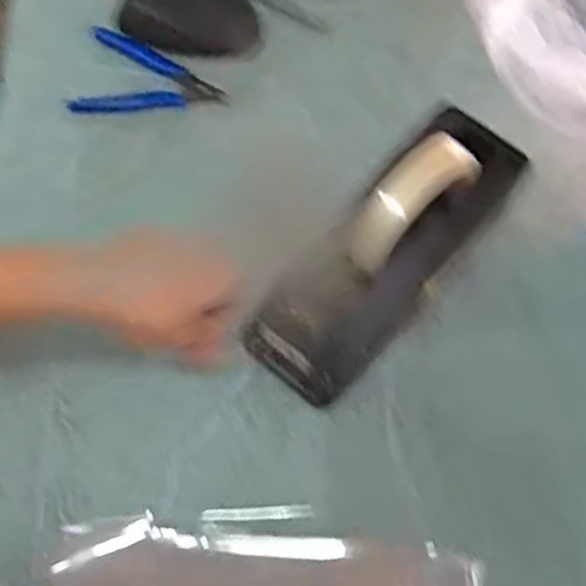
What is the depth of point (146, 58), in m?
0.643
